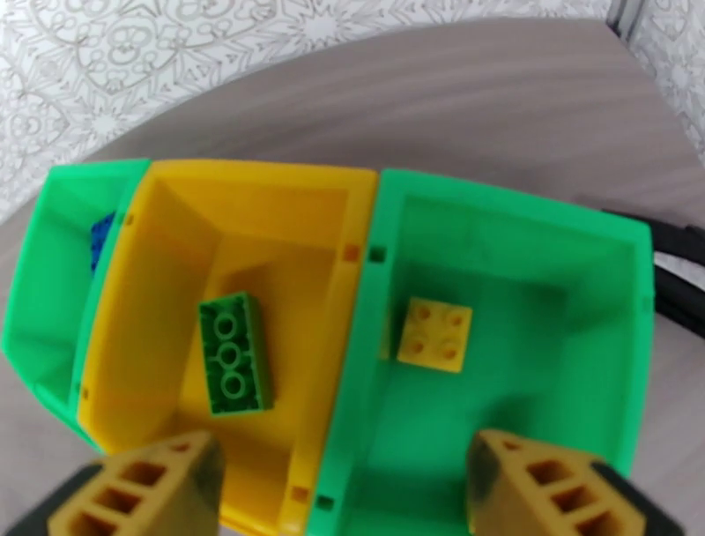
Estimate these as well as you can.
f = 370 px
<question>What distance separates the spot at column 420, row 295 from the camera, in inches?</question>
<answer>Roughly 7.7 inches from the viewpoint.</answer>
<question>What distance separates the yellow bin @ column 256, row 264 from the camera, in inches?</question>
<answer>Roughly 8.6 inches from the viewpoint.</answer>
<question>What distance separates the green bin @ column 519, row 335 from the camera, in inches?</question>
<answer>Roughly 7.1 inches from the viewpoint.</answer>
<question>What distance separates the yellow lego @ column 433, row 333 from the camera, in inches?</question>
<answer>Roughly 6.8 inches from the viewpoint.</answer>
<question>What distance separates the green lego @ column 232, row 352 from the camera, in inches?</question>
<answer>Roughly 7.4 inches from the viewpoint.</answer>
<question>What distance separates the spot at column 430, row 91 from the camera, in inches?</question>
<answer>Roughly 9.4 inches from the viewpoint.</answer>
